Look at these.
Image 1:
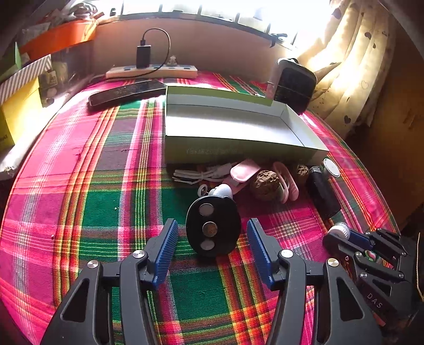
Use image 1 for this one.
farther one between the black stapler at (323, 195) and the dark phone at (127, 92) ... The dark phone
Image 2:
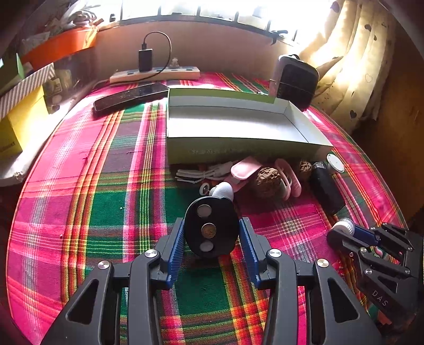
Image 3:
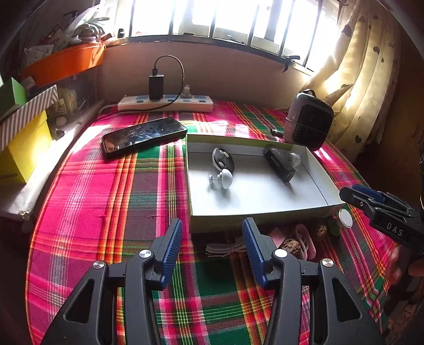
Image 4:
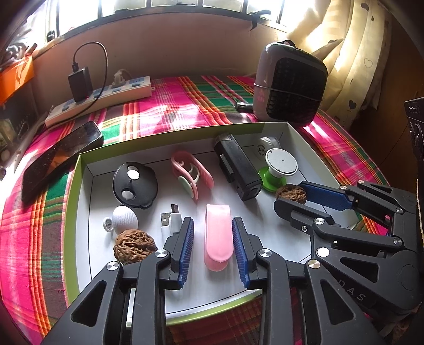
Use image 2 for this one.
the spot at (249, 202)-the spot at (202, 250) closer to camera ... The spot at (202, 250)
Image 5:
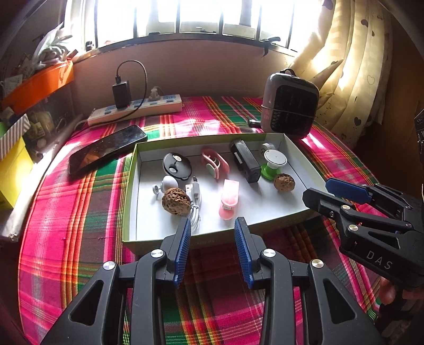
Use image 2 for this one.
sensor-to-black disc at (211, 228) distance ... 4 inches
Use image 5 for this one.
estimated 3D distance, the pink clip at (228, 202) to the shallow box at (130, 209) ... 4 inches
